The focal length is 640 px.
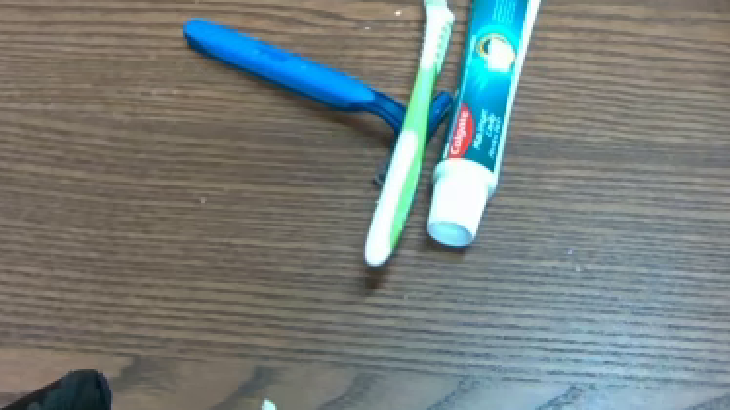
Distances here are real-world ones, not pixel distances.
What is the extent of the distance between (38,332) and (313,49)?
142 mm

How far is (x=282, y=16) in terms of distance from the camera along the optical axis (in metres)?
0.274

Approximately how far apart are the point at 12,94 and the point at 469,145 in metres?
0.182

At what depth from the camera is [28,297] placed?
216 millimetres

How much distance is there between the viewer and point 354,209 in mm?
222

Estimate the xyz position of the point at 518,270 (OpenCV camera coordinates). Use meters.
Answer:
(0.051, 0.021, 0.206)

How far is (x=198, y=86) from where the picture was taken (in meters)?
0.257

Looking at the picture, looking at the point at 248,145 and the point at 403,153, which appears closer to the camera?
the point at 403,153

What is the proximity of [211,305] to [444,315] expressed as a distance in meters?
0.074

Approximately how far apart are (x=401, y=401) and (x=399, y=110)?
0.097 m

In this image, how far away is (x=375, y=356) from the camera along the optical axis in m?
0.196

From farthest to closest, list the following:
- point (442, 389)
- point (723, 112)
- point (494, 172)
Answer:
point (723, 112) > point (494, 172) > point (442, 389)

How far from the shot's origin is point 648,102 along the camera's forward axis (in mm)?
236

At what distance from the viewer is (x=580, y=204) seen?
21.6cm

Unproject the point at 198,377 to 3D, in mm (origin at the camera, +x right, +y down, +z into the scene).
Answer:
(-49, 52, 198)

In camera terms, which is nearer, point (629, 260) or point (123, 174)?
point (629, 260)

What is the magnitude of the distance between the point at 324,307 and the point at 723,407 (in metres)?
0.124

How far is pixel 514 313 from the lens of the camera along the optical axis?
199 millimetres

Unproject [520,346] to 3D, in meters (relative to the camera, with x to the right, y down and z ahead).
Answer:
(0.048, 0.044, 0.193)

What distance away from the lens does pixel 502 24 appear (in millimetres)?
239

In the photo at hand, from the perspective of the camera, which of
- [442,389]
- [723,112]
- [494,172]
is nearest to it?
[442,389]

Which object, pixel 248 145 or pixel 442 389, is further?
pixel 248 145

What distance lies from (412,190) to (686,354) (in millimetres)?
99
